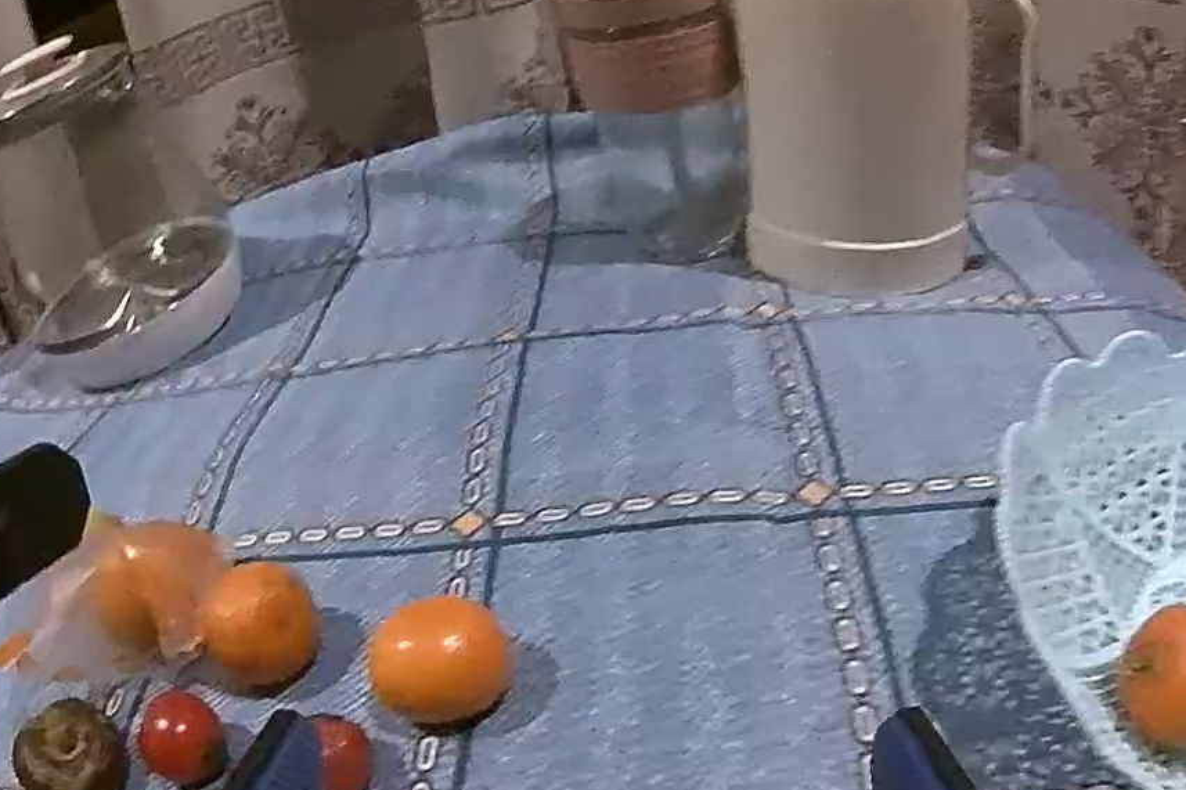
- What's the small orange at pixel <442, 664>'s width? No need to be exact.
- 42 mm
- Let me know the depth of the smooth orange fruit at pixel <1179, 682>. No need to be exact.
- 178 mm
